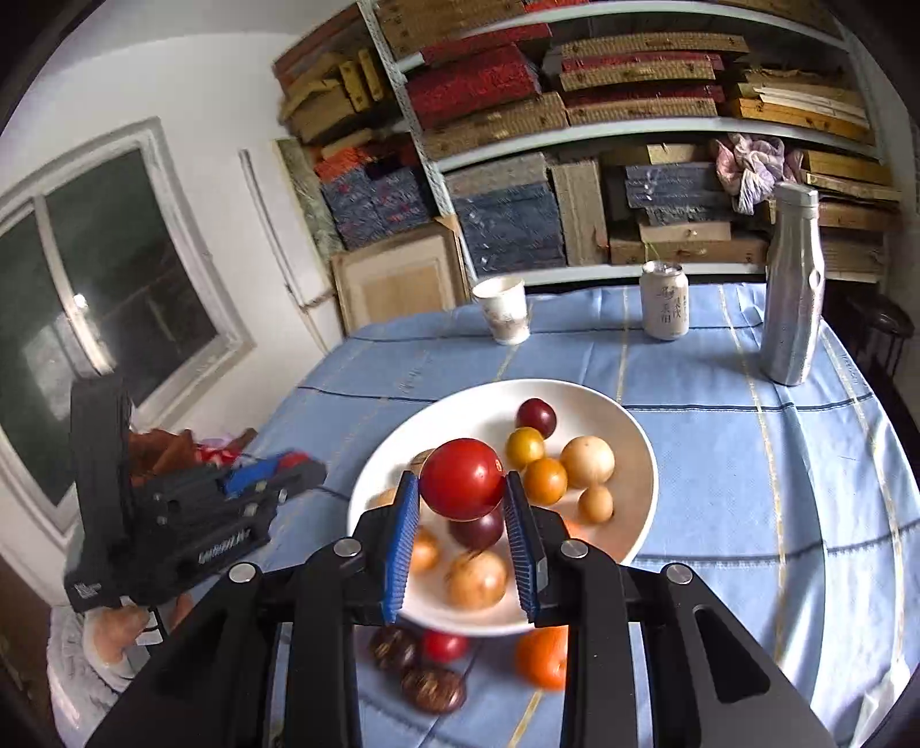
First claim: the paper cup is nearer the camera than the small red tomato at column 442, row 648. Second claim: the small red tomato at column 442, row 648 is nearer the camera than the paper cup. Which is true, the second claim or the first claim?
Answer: The second claim
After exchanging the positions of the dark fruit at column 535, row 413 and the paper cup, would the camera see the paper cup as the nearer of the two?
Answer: Yes
